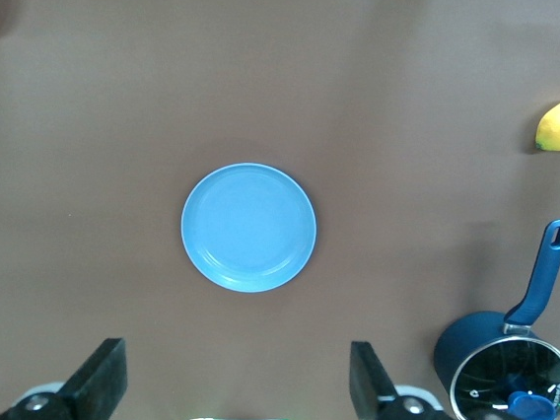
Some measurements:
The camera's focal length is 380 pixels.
How much reach is still needed along the approach axis to get level with the blue plate located at (247, 219)?
a: 751 mm b: 1362 mm c: 2472 mm d: 414 mm
Answer:
d
